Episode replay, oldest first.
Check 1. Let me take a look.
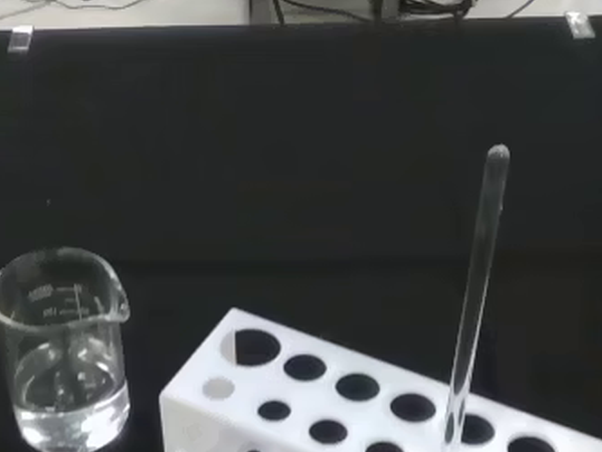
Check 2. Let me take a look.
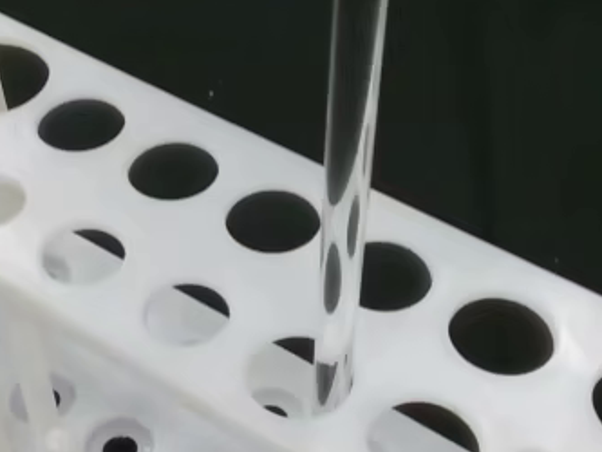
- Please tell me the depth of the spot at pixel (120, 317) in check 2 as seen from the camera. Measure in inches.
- 9.0 inches.
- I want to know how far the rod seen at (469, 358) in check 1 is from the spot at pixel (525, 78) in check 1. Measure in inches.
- 21.2 inches.
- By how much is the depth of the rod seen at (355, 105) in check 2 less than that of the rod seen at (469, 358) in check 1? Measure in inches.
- 10.9 inches.
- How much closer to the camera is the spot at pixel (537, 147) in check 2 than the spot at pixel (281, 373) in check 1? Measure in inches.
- 5.4 inches.
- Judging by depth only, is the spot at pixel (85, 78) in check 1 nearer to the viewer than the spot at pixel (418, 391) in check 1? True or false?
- False.
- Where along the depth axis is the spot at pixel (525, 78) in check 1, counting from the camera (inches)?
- 37.3 inches.
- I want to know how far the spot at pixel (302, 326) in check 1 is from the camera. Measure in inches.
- 27.4 inches.
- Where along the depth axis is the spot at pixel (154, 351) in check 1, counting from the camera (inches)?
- 26.6 inches.
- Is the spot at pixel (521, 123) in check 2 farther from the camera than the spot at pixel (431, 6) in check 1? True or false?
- False.
